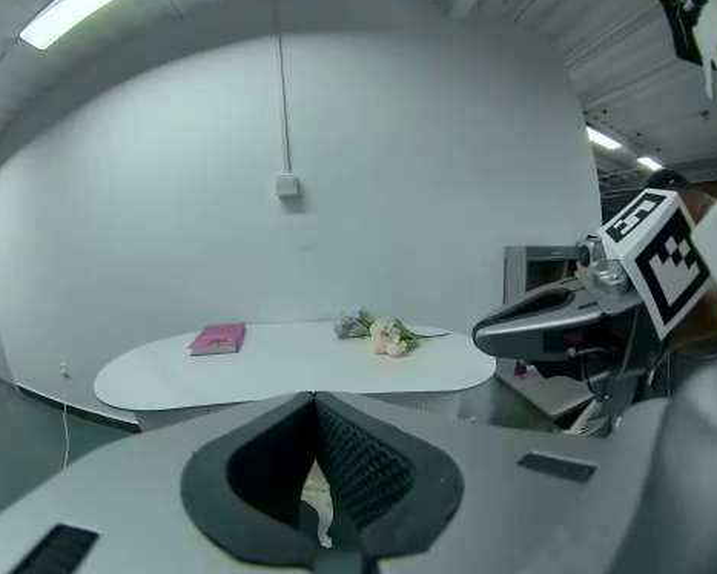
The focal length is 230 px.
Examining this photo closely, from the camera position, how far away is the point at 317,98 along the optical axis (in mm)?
835

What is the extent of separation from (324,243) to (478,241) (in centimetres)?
71.9

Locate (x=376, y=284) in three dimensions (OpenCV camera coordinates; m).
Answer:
(0.079, -0.010, 1.001)

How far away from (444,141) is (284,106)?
0.741m

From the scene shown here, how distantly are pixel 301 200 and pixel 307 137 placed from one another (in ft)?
0.928

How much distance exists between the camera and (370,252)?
97.7cm

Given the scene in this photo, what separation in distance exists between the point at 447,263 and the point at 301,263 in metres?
0.650

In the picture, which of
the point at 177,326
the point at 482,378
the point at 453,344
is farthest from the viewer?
the point at 177,326

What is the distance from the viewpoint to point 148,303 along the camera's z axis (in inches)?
32.54

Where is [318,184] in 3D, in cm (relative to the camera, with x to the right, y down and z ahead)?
(-15.6, -42.5, 89.8)

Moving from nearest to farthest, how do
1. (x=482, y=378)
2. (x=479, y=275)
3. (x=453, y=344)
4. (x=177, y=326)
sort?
(x=482, y=378)
(x=453, y=344)
(x=177, y=326)
(x=479, y=275)

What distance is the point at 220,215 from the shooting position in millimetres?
839

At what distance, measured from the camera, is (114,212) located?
0.724 metres

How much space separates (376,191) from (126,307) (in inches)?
52.75

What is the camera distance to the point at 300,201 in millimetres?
894

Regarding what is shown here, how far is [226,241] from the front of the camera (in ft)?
2.824

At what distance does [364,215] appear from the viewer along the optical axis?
950 mm

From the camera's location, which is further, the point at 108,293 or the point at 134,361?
the point at 108,293

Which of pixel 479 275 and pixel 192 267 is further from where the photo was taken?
pixel 479 275

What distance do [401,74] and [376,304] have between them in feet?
3.628

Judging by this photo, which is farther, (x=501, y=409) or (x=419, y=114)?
(x=501, y=409)

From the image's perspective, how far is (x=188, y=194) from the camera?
2.610 ft

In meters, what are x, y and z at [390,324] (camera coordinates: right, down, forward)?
(0.094, 0.108, 0.672)
